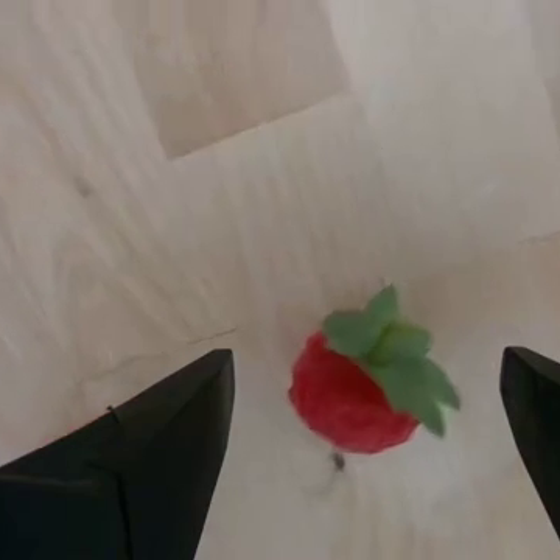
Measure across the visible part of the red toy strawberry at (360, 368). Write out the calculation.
True size: about 3.7 cm
Edge pixels: (333, 313), (397, 444)
Apparent size = sqrt((397 - 333)^2 + (444 - 313)^2) = 146 px
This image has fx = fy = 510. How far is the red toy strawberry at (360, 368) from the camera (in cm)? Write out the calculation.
Depth = focal length * true size / apparent size = 510 * 3.7 / 146 = 12.9 cm
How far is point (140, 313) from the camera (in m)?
0.133
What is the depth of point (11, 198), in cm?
12.7
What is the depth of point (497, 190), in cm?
13.0
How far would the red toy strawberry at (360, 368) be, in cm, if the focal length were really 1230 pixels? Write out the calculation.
Depth = focal length * true size / apparent size = 1230 * 3.7 / 146 = 31.2 cm
